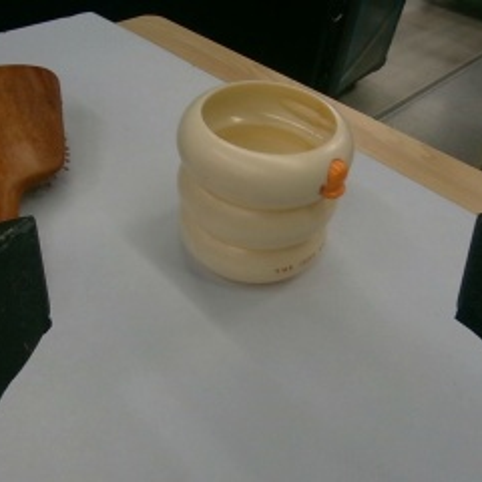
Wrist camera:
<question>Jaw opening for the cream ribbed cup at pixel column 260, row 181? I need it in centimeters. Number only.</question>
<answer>9.8</answer>
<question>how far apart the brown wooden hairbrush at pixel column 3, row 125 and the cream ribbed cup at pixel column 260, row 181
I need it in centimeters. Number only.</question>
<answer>20.7</answer>
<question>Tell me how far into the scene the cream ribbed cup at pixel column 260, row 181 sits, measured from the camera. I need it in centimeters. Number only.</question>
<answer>22.4</answer>
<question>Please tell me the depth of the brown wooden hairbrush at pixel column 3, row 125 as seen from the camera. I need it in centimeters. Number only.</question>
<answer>31.5</answer>
